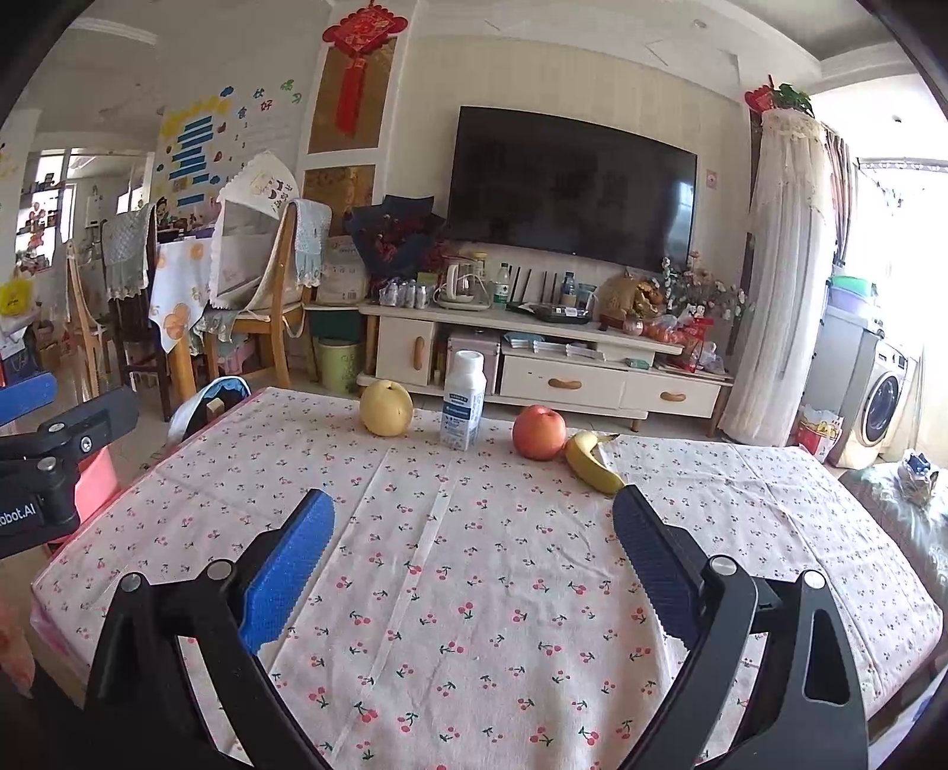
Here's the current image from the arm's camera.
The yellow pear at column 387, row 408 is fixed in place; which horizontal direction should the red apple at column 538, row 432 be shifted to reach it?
left
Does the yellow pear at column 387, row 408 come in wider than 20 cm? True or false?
False
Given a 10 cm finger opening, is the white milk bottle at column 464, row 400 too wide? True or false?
False
